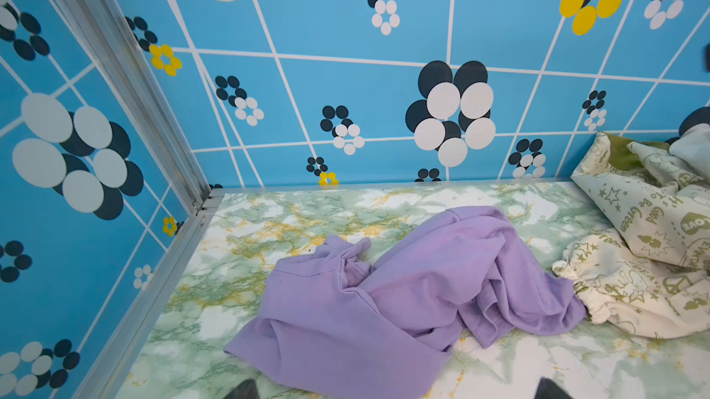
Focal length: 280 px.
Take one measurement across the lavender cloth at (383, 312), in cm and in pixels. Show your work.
Physical size ≈ 31.5 cm
Opposite edges: (259, 369), (527, 247)
Size in pixels = √((527 − 259)² + (369 − 247)²) = 294 px
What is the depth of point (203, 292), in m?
0.37
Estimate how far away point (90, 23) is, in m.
0.34
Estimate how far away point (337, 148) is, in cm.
51.1
